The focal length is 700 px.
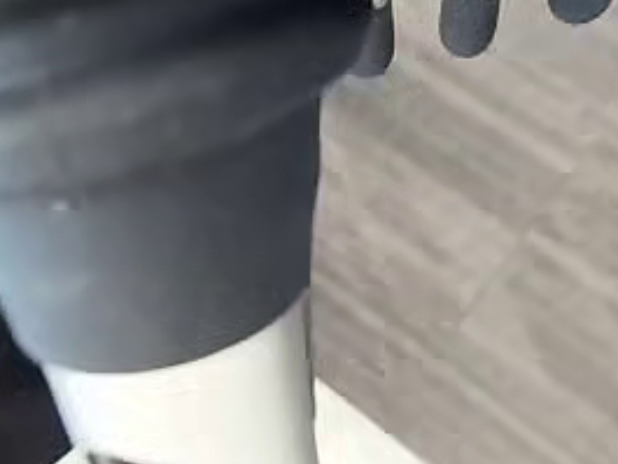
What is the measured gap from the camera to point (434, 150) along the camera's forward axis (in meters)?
0.727

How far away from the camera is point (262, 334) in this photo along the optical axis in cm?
6.9

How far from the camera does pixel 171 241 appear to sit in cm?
6.0

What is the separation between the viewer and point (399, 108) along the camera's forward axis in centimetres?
72.4

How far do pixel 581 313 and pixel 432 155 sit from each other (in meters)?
0.225

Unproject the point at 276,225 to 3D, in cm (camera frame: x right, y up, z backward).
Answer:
(-0.3, 0.1, -6.7)

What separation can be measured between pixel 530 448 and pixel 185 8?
833 millimetres

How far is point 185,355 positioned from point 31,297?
1.5 cm

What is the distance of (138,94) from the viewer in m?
0.054

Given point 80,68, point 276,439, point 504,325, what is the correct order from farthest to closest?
point 504,325
point 276,439
point 80,68

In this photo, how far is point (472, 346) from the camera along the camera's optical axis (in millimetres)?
787

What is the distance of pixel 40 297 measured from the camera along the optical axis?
6.2 cm

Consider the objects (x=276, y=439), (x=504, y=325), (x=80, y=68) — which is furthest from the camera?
(x=504, y=325)

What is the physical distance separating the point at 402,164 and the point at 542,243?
6.44 inches

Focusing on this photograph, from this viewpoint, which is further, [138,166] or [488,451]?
[488,451]

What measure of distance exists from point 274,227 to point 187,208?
10mm

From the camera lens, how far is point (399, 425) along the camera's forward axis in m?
0.845

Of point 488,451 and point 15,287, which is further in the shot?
point 488,451

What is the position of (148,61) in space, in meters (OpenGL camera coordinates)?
(-0.012, 0.013, -0.053)

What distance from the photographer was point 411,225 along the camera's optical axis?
30.07 inches

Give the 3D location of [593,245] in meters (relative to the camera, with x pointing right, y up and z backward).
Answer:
(0.284, -0.014, -0.710)

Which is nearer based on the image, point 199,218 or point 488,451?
point 199,218

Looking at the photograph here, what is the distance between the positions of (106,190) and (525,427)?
81.5cm
